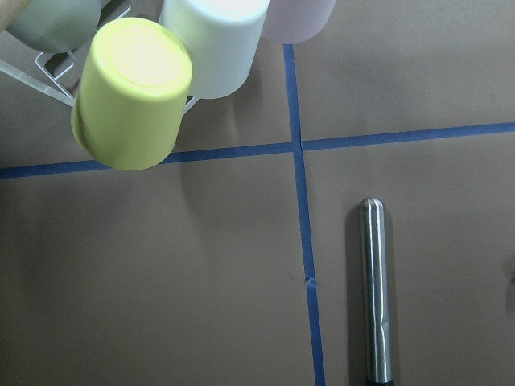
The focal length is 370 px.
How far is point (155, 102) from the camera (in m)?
0.214
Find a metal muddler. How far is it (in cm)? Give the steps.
Pixel: (371, 208)
Edge pixels: (363, 292), (386, 291)
Size in the image = sqrt((386 - 363)^2 + (292 - 291)^2) = 23 px
Physical size: about 2.1 cm
Depth = focal length * physical size / size in the image = 370 * 2.1 / 23 = 33.8 cm
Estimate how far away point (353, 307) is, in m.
0.369
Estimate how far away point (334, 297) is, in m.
0.369
